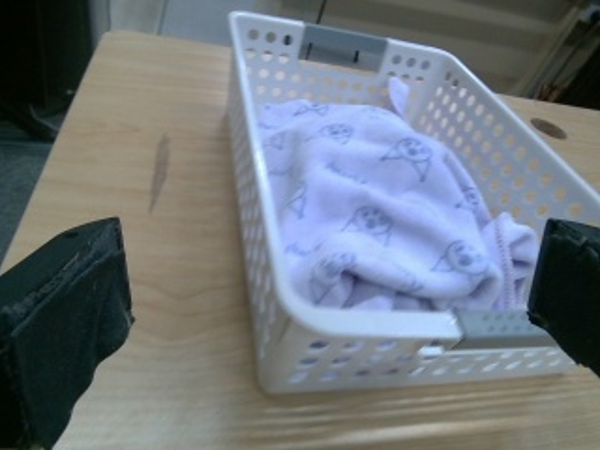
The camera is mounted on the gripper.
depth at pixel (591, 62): 1.361 m
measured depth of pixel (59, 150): 0.275 m
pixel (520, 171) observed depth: 0.295 m
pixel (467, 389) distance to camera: 0.224 m
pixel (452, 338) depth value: 0.144 m
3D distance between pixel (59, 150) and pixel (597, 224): 0.346 m
